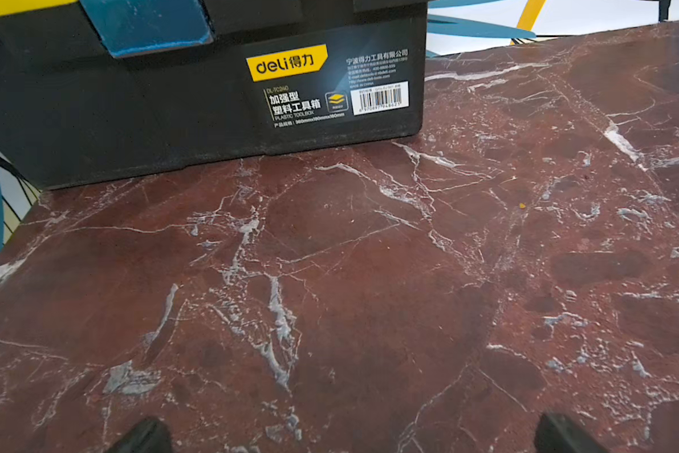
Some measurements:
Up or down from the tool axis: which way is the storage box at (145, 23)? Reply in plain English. Move up.
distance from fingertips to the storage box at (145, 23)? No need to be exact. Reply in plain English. 23 centimeters away.
